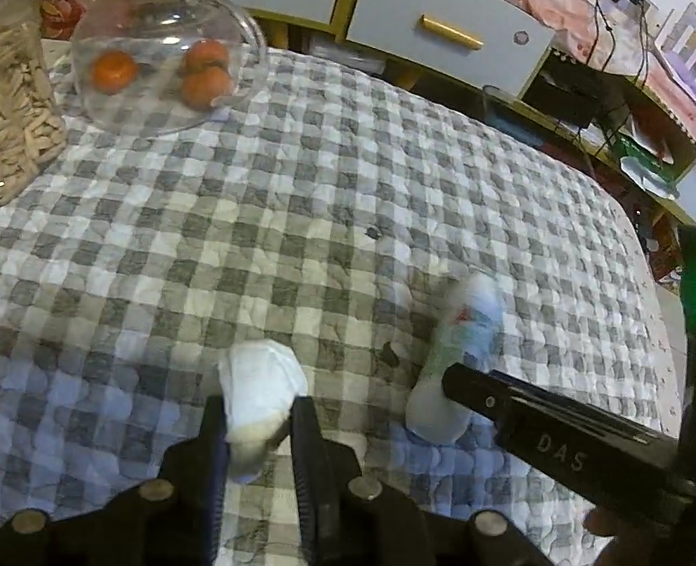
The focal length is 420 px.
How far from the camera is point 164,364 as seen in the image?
0.195 meters

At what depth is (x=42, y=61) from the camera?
0.624 feet

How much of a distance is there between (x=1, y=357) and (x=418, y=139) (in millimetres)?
360

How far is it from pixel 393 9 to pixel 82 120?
588 millimetres

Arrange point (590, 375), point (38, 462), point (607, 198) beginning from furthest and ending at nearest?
point (607, 198) → point (590, 375) → point (38, 462)

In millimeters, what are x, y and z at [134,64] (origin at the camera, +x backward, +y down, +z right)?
(-241, -161, -143)

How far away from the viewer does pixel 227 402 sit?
0.101m

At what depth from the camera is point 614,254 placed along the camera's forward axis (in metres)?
0.394

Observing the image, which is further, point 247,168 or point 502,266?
point 502,266

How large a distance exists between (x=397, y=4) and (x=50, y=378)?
2.438 ft

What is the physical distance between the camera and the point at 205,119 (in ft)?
0.960

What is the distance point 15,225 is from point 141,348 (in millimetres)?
128

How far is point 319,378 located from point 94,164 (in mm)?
210

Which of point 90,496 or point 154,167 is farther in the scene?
point 154,167

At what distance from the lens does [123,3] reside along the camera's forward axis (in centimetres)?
19.6

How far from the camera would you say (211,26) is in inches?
9.35

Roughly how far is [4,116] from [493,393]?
1.006ft

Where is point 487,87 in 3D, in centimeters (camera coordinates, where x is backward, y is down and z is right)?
(-71.7, -37.3, 28.5)

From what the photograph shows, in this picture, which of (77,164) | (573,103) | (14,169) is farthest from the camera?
(573,103)

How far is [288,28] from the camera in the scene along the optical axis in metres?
0.711

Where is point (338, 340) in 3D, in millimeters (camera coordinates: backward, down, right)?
(-233, 32, -5)

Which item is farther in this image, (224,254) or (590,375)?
(590,375)

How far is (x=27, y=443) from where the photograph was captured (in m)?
0.149
